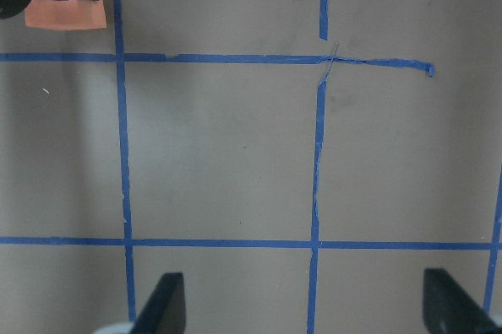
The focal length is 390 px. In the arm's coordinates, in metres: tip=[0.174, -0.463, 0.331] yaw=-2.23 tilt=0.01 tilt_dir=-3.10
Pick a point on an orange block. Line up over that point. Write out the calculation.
Orange block: pixel (76, 14)
Going straight down, the gripper lands at: (282, 155)
Error right in the picture ≈ -0.212 m
Error up in the picture ≈ 0.164 m
Picture right, in the arm's axes = (cos(yaw), sin(yaw)) = (cos(-2.23), sin(-2.23)) = (-0.612, -0.790)
Picture up, in the arm's axes = (-sin(yaw), cos(yaw)) = (0.790, -0.612)
Move = error right · picture right + error up · picture up = -0.212 · (-0.612, -0.790) + 0.164 · (0.790, -0.612) = (0.259, 0.067) m
Target = tip + move = (0.174, -0.463) + (0.259, 0.067) = (0.433, -0.396) m
Length of the move = √(0.259² + 0.067²) = 0.268 m
Lined up already (within 0.02 m)? 0.268 ≥ 0.02, so no
